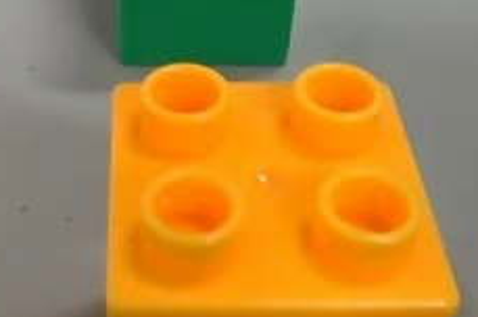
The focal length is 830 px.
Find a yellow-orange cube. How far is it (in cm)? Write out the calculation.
Pixel: (287, 297)
Endpoints: (107, 278), (453, 278)
Size in pixels = 453 − 107 = 346 px
Real size ≈ 3.1 cm
Depth = focal length × real size / size in pixels = 830 × 3.1 / 346 = 7.4 cm
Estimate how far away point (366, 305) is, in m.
0.07
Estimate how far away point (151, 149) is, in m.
0.08
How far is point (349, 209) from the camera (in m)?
0.08
